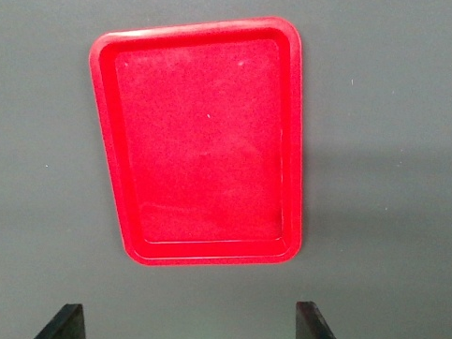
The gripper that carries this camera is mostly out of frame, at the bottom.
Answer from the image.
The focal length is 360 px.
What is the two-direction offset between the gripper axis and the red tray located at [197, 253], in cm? 1.6 centimeters to the left; 7.2 centimeters down
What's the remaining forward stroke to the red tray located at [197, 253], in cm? 39.5 centimeters
